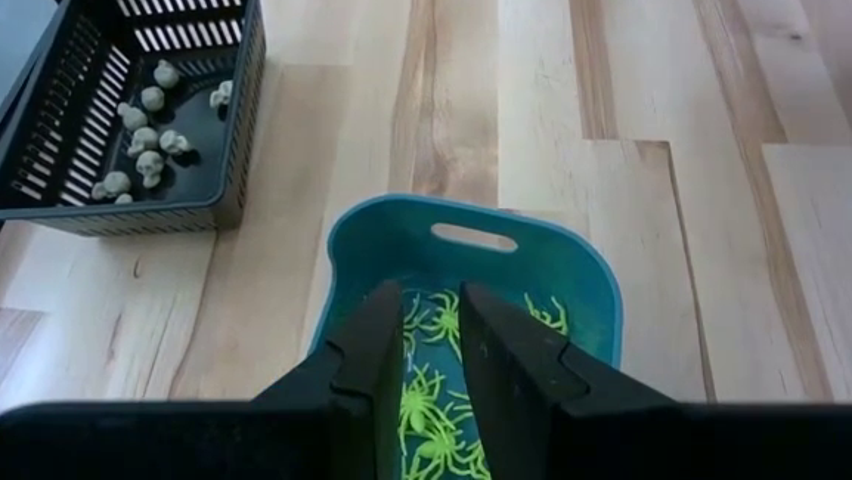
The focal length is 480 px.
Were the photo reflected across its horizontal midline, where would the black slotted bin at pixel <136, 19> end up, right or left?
left
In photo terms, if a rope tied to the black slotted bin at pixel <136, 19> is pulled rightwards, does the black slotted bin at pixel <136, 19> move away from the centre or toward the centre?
toward the centre
